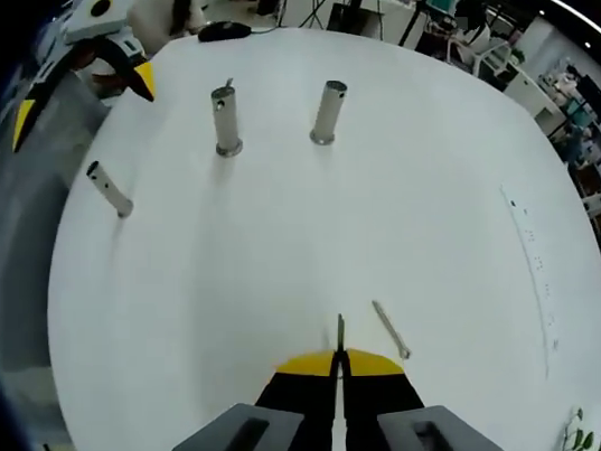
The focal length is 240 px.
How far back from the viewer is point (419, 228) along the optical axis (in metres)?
0.20

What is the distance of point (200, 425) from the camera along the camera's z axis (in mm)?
112

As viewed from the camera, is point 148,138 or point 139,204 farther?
point 148,138

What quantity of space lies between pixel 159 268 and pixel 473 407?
0.30 meters

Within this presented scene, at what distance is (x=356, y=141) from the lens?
0.785 feet

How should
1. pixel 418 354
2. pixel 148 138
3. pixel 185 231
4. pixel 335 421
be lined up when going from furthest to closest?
pixel 148 138 → pixel 185 231 → pixel 418 354 → pixel 335 421

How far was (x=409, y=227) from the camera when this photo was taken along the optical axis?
0.20 m

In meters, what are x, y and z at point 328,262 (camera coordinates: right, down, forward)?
(0.021, 0.028, 0.177)

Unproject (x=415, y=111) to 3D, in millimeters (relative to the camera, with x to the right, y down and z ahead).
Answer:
(160, -172, 291)

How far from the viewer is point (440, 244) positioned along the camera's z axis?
7.66 inches

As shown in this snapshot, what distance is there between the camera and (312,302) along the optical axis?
162mm

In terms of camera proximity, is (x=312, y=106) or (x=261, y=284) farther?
(x=312, y=106)

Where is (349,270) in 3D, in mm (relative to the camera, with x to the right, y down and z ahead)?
(37, 34, 176)

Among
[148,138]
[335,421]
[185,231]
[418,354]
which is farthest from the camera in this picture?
[148,138]

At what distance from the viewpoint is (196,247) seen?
0.563 feet

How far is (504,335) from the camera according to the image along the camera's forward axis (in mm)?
157

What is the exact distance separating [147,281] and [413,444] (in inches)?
7.51

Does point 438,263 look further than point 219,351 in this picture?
Yes

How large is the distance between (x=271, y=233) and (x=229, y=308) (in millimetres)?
64

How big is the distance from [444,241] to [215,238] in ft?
0.67

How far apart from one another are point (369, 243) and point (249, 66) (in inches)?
12.26

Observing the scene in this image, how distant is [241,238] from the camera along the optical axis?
0.18 metres

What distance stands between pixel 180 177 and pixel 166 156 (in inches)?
1.54
